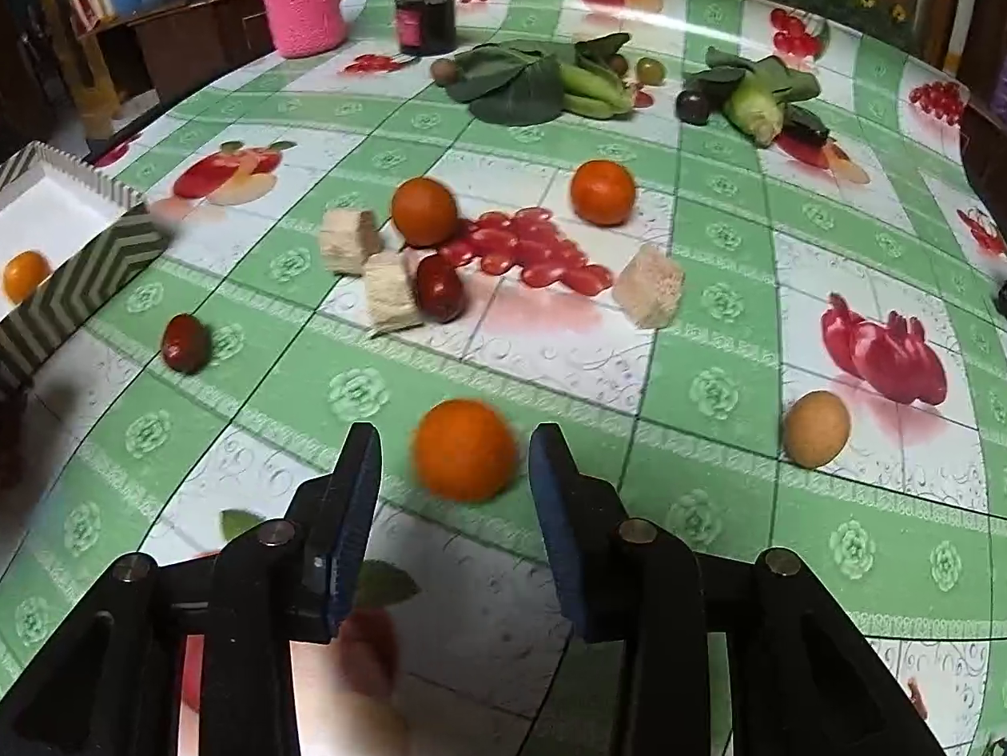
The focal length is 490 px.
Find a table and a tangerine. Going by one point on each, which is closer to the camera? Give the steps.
Table: pixel (722, 306), depth ≈ 19.2 cm
Tangerine: pixel (464, 448), depth ≈ 13.4 cm
Compare the depths: 13.4 < 19.2
Answer: tangerine
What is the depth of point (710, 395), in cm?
16.4
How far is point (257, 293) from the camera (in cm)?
21.5
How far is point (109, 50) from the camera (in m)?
1.452
